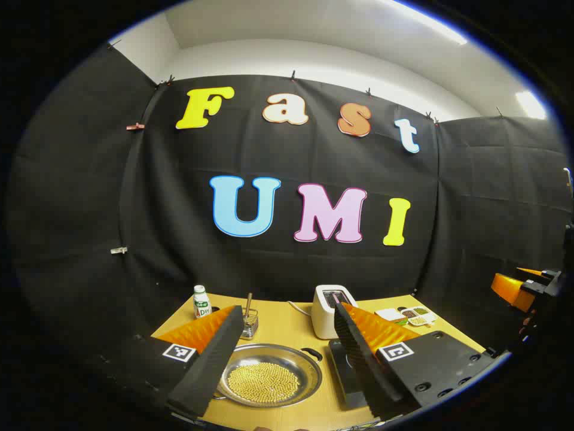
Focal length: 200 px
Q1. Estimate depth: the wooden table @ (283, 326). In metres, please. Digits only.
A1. 0.640

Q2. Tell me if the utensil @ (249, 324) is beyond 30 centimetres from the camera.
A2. yes

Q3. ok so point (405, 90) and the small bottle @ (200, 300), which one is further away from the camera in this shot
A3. point (405, 90)

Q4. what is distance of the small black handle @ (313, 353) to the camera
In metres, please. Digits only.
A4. 0.456

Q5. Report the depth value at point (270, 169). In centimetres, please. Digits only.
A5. 91.5

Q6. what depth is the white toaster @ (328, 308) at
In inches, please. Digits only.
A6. 21.4

